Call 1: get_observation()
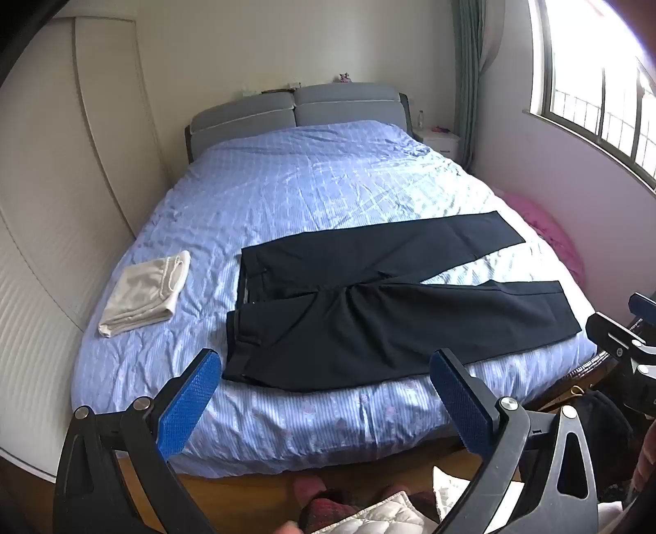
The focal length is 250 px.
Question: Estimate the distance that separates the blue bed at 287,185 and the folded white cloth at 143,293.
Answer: 70.5 cm or so.

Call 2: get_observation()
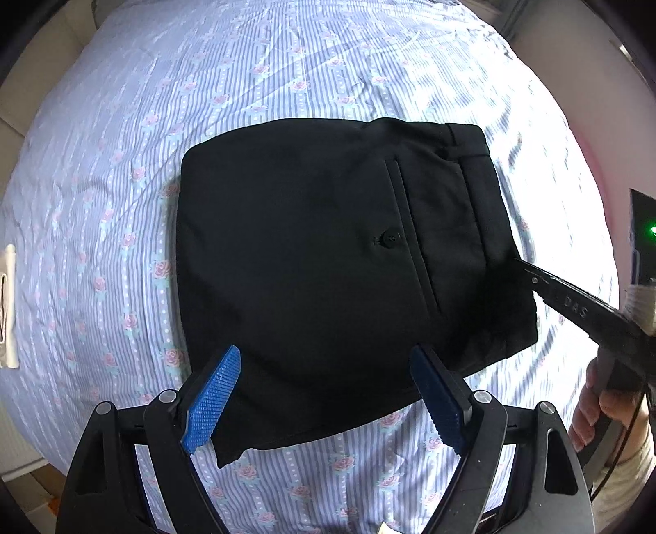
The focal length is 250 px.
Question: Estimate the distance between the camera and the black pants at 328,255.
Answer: Roughly 19.5 cm from the viewpoint.

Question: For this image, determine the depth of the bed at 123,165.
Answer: The depth is 21.0 cm.

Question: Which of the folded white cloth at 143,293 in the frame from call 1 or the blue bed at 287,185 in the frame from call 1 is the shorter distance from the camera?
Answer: The folded white cloth.

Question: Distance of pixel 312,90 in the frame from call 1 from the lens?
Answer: Depth: 160.6 cm.

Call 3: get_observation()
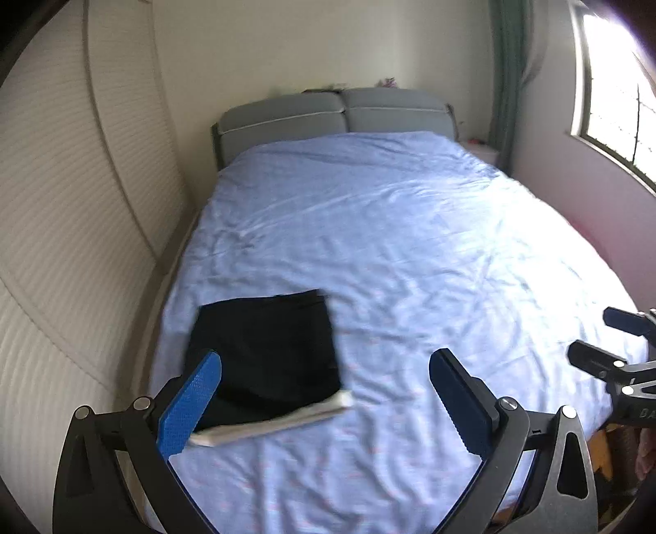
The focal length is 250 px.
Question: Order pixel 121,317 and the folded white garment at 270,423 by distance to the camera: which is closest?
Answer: the folded white garment at 270,423

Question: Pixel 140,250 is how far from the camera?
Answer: Roughly 116.4 cm from the viewpoint.

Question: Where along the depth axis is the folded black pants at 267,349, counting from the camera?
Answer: It's roughly 43.0 cm from the lens.

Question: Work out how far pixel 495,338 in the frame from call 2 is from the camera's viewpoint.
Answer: I'd say 18.4 cm.

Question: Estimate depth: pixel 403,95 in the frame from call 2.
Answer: Close to 24.4 cm.

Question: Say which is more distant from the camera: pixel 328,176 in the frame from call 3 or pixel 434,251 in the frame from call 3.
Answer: The more distant is pixel 328,176 in the frame from call 3.

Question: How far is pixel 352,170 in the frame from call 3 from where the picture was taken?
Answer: 114.7 cm from the camera.

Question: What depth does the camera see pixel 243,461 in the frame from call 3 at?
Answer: 35.7 cm or so.

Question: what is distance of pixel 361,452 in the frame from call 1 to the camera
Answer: I'd say 43.6 cm.

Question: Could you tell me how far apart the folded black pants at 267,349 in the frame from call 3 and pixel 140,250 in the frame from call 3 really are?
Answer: I'd say 124.4 cm.

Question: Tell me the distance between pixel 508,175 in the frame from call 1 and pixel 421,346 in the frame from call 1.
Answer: My estimate is 190.5 cm.

